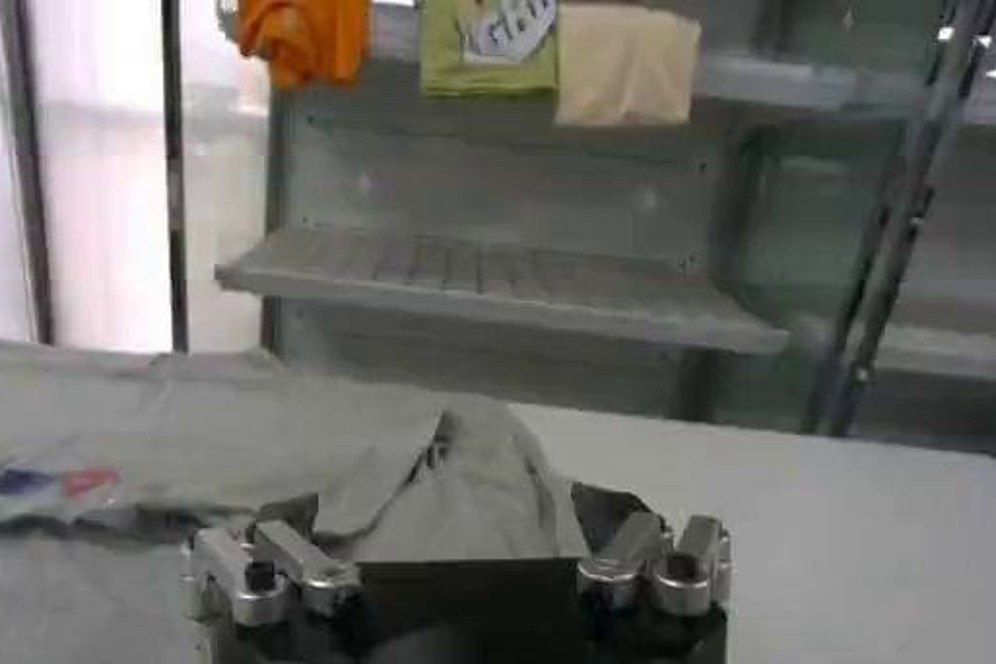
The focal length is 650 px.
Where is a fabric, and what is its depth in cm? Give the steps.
Location: (628, 43)
Opposite edges: (560, 63), (693, 68)
Size in pixels = sqrt((693 - 560)**2 + (68 - 63)**2) = 133 px
Actual size ~ 18.5 cm
Depth = focal length * actual size / size in pixels = 650 * 18.5 / 133 = 90.4 cm
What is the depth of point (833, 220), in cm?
93.4
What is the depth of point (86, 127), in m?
1.539
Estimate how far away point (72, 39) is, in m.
1.475
